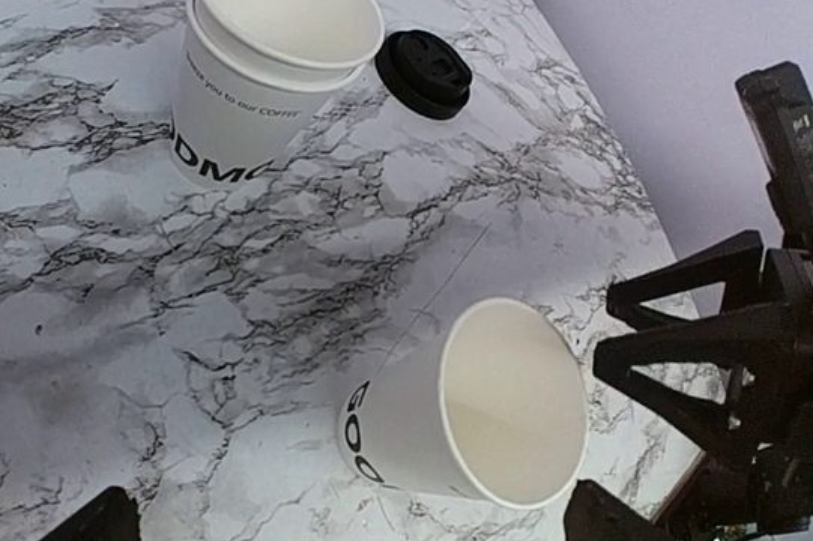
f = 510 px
After a horizontal flip of the picture, which one should I tell a viewer is the leftmost, the black lid near (421, 71) or the top cup near (287, 33)?
1. the black lid 2. the top cup

1. the black lid

Suppose the top cup near (287, 33) is pushed on its left side, camera view. Does it slide toward the black lid near (421, 71)?
1. yes 2. no

1. yes

Advising a photographer using on-camera flash on two matching objects: which risks being underexposed, the black lid near (421, 71) or the top cup near (287, 33)?
1. the black lid 2. the top cup

1. the black lid

